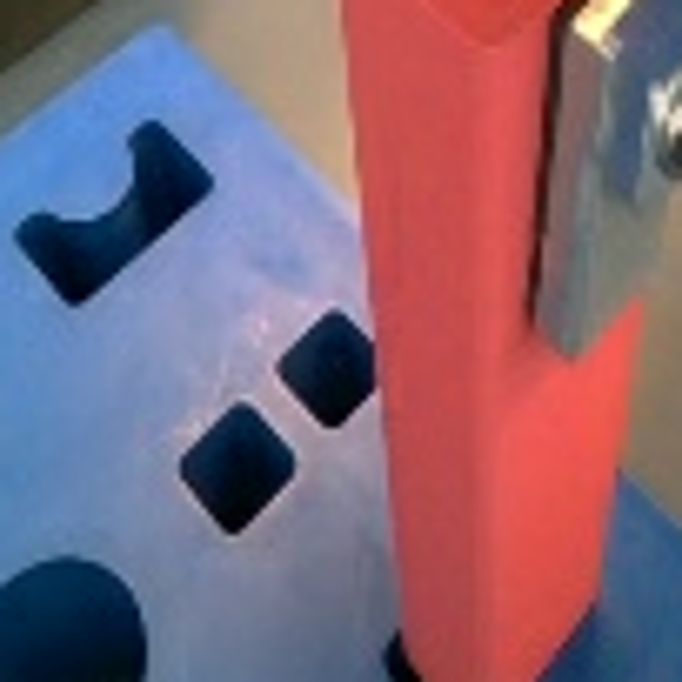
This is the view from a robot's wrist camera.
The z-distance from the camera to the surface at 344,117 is 38.8 centimeters.
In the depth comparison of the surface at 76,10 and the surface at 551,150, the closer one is the surface at 551,150.
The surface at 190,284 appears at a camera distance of 29.0 centimeters.
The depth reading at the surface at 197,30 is 41.6 centimeters.
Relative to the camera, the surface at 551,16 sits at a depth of 11.6 centimeters.
